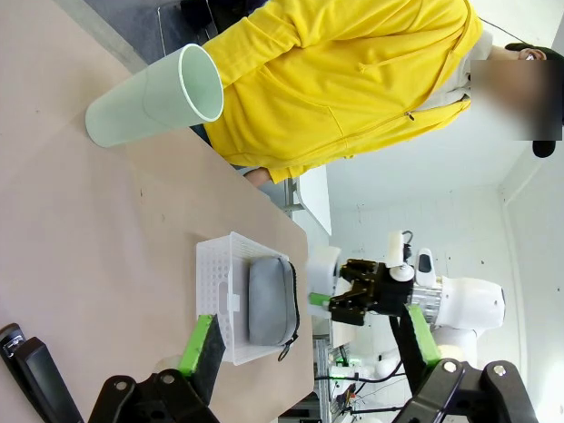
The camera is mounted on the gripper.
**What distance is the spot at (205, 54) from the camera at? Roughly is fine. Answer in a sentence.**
The camera is separated from the spot at (205, 54) by 330 mm.

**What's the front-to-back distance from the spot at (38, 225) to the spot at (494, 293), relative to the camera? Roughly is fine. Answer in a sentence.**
Subtracting the depth of the spot at (38, 225) from that of the spot at (494, 293) gives 183 mm.

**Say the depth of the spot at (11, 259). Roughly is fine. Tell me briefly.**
The camera depth at the spot at (11, 259) is 234 mm.

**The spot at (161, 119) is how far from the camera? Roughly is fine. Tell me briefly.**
The spot at (161, 119) is at a depth of 318 mm.

